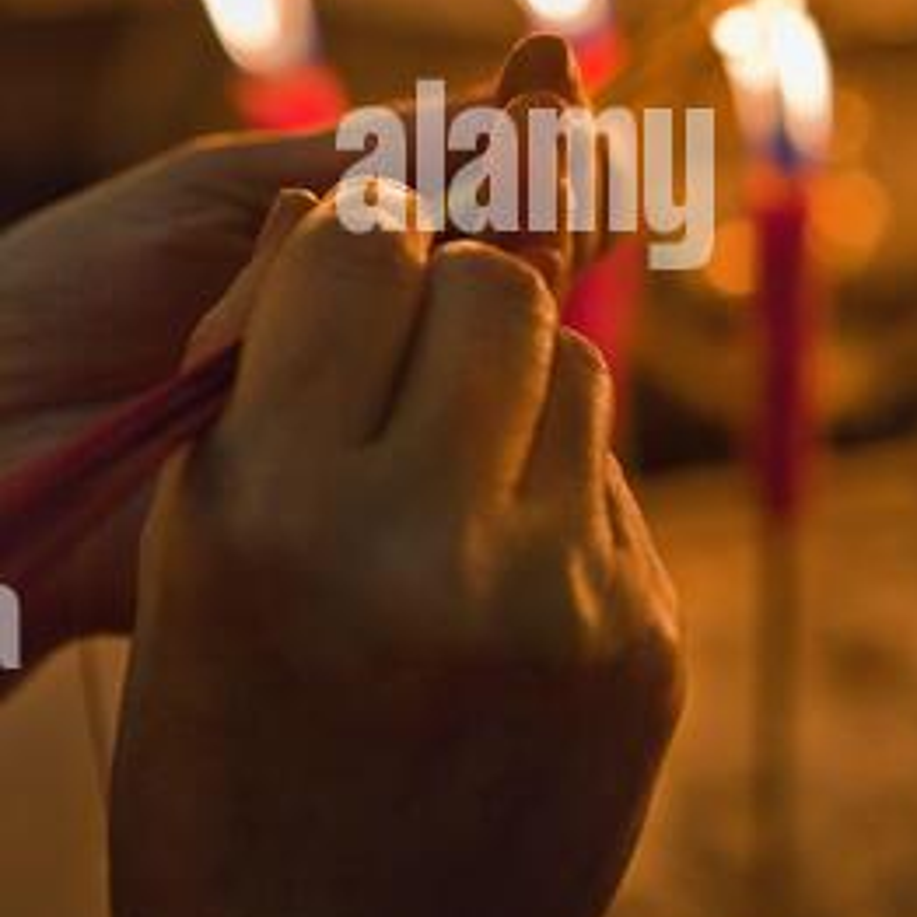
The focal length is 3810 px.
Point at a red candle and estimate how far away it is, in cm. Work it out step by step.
Pixel: (782, 337)
Opposite edges: (775, 166), (785, 516)
Apparent size = √((785 - 775)² + (516 - 166)²) = 350 px
Real size ≈ 7.5 cm
Distance from the camera = focal length × real size / apparent size = 3810 × 7.5 / 350 = 81.6 cm
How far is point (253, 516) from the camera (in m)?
0.56
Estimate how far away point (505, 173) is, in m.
0.60
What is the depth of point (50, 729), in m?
0.80
